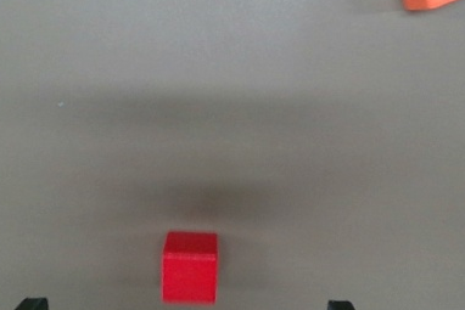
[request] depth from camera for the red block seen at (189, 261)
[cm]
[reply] 41.5 centimetres
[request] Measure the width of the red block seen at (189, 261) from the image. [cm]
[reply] 4.8 centimetres
